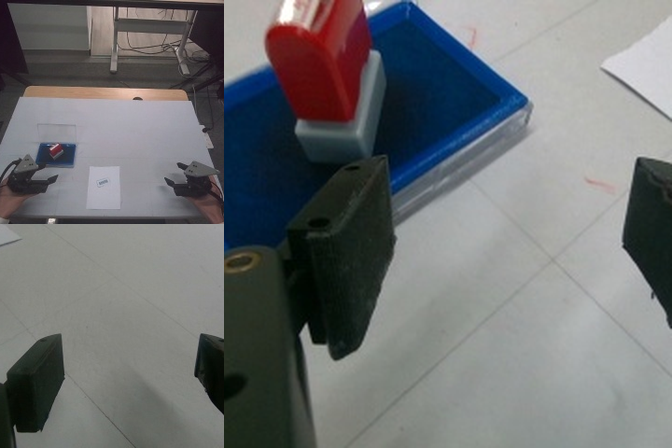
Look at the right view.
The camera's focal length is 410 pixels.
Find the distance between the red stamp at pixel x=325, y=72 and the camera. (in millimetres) 125 millimetres
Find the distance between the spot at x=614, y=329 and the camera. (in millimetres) 140 millimetres
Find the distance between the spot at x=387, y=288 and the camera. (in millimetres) 149 millimetres
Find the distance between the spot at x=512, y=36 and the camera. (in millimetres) 210 millimetres
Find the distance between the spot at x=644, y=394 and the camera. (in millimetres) 130 millimetres
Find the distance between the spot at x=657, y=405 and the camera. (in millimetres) 128 millimetres
